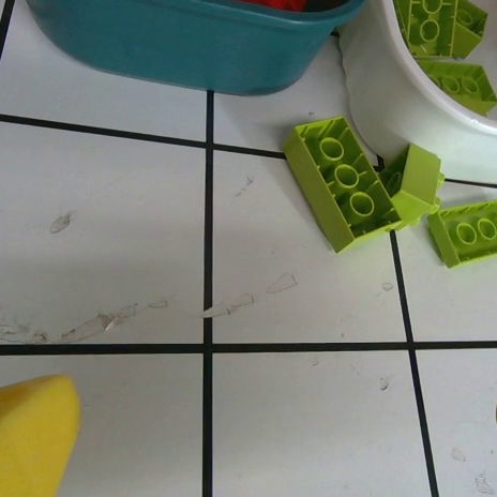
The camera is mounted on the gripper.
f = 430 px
How much does the wrist need to advance for the fingertips to be even with the dark teal tray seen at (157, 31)?
Roughly 0.128 m

Up or down relative to the camera picture to get the arm pointing at the dark teal tray?
Up

Tell me the sideways distance I'd have to cover to line up with the dark teal tray.
0.053 m to the left

